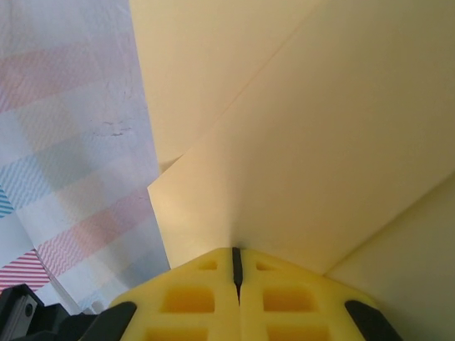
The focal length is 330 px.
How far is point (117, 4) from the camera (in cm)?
8.3
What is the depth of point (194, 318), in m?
0.057
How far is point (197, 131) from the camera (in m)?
0.083
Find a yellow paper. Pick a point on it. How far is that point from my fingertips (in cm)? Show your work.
Where the fingertips would meet: at (240, 265), depth ≈ 9.3 cm
Yellow paper: at (381, 97), depth ≈ 4.7 cm
Forward = object depth - fingertip depth = 4.7 - 9.3 = -4.6 cm
Right of the fingertips ≈ 1.9 cm
Down from the fingertips ≈ -4.2 cm
Total distance = √(forward² + right² + down²) = √((-4.6)² + 1.9² + (-4.2)²) = 6.5 cm
